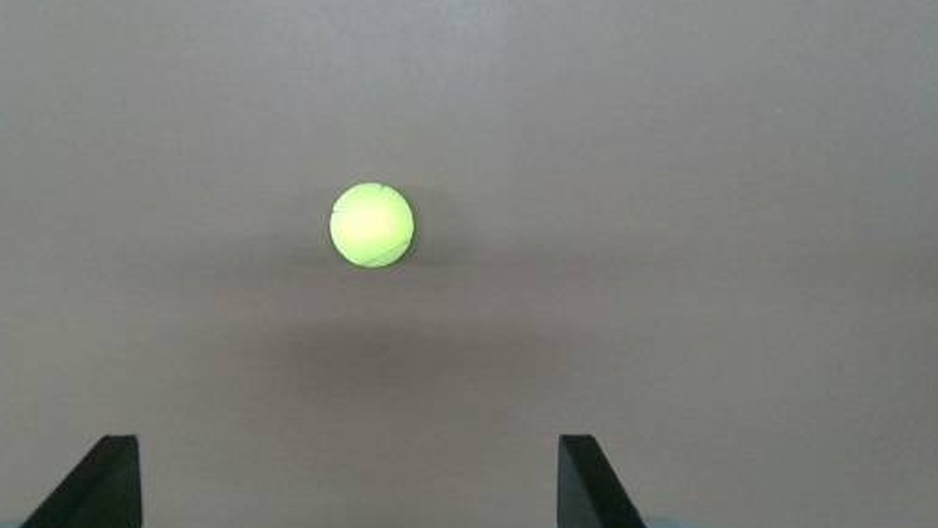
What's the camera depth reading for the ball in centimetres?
54.0 centimetres.
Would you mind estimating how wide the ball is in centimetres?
6.7 centimetres.
